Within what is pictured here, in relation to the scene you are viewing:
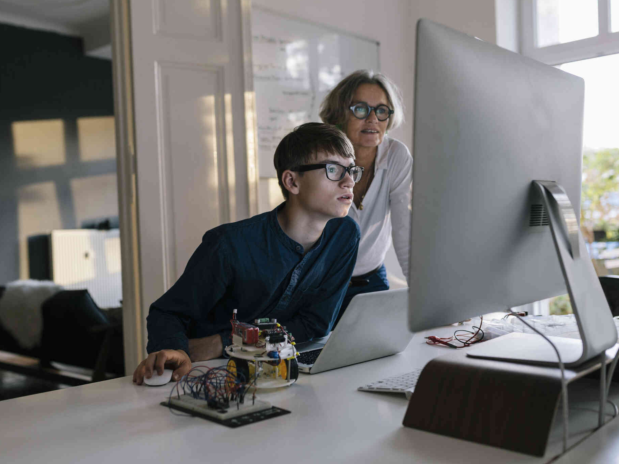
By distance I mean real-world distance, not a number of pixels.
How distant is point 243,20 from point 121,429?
7.44 feet

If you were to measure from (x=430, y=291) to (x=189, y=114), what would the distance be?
2.02 metres

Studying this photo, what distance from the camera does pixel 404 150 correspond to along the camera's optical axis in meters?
2.16

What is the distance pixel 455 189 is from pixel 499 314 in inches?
61.5

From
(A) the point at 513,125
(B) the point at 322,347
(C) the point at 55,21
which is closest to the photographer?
(A) the point at 513,125

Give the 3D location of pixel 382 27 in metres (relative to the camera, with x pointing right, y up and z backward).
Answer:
(0.47, 1.30, -3.79)

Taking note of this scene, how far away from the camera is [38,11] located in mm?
5690

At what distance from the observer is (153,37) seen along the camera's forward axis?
246cm

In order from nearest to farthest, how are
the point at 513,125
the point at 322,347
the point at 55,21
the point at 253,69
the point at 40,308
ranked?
the point at 513,125
the point at 322,347
the point at 253,69
the point at 40,308
the point at 55,21

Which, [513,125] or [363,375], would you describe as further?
[363,375]

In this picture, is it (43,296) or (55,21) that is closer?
(43,296)

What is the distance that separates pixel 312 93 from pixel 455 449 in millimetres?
2758

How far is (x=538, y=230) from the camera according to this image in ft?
3.00

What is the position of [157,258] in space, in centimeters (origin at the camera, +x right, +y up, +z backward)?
(-64, -11, -248)

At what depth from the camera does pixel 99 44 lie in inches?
242

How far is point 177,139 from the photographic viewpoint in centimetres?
253

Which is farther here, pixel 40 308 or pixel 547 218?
pixel 40 308

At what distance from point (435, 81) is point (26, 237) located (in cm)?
607

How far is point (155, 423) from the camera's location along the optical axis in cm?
88

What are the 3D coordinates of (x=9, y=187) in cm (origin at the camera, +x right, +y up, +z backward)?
(-301, 45, -584)

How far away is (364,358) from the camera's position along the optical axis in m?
1.22

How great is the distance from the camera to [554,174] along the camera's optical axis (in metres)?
0.96

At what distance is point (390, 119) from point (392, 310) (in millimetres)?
1096
